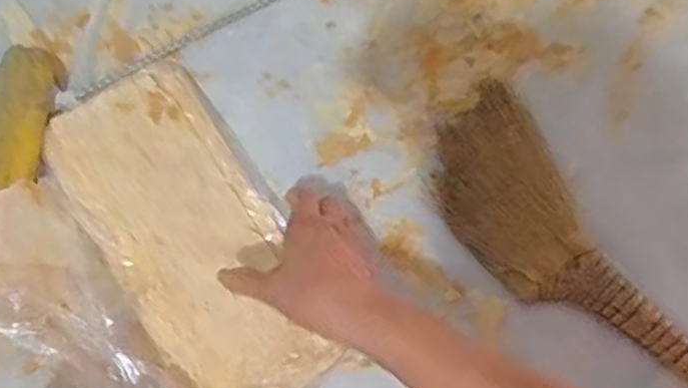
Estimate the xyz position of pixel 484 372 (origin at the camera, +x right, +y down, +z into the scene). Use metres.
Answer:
(0.078, 0.100, 0.395)

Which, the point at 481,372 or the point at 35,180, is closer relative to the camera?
the point at 481,372

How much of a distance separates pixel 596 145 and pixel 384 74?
0.647 feet

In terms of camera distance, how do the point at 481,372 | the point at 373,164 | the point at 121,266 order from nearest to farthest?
the point at 481,372 < the point at 121,266 < the point at 373,164

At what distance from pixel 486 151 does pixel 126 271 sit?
33.0 cm

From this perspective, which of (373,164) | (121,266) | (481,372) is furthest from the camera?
(373,164)

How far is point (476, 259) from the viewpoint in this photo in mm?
618

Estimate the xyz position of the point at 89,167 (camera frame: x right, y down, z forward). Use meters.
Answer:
(-0.219, -0.023, 0.588)

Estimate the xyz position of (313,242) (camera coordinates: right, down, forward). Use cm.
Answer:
(-2.1, 3.4, 48.6)

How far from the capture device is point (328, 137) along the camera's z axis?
64.0 cm

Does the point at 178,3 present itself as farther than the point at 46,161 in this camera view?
Yes

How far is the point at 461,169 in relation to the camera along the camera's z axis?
24.93 inches

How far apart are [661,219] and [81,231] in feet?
1.650

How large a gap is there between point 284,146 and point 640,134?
316 millimetres

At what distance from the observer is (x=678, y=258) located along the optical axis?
0.636 meters

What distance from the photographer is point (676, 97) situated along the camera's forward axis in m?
0.658

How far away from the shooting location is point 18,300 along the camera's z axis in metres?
0.492

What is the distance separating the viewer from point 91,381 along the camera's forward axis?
516mm

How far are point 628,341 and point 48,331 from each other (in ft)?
1.561

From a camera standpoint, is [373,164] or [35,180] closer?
[35,180]

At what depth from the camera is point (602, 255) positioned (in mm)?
609

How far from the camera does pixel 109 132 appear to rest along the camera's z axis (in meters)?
0.599

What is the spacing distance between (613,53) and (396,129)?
0.687 ft
